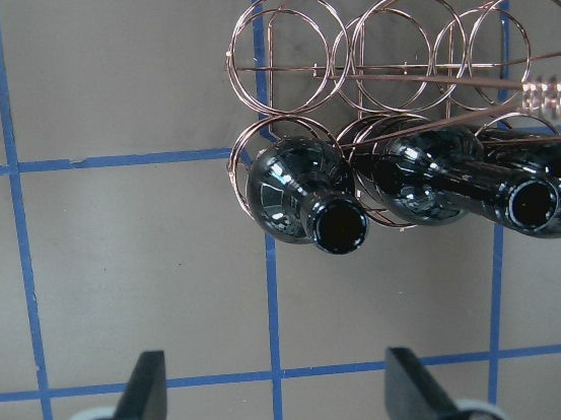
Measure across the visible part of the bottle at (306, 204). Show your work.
Physical size ≈ 6.7 cm
Edge pixels: (297, 242), (322, 142)
Size in pixels = sqrt((322 - 297)^2 + (242 - 142)^2) = 103 px
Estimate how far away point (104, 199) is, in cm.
46.1
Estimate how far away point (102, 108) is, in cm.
44.6
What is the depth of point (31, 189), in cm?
45.6
